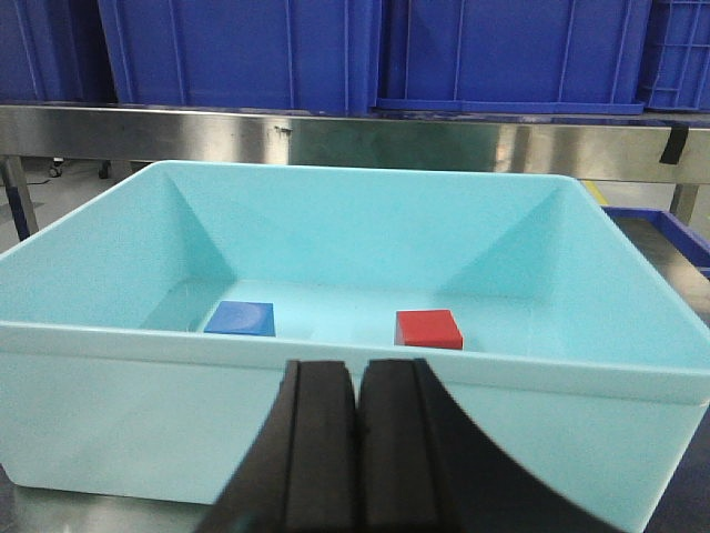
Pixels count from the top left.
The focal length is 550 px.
Q1. Tell me the distance from the camera to the pale tub located at (111, 411). A rough figure will do. Say it as you would aloud.
A1. Two hundred forty millimetres.

Q2. dist the red cube located at (427, 329) to the blue cube located at (239, 318)? A rough figure will do. Say it as you would aloud.
A2. One hundred thirteen millimetres.

Q3. what's the real distance pixel (447, 322) to the pale tub located at (111, 411)
A rough figure will do. Say it as you would aloud.
A3. One hundred eighty-six millimetres.

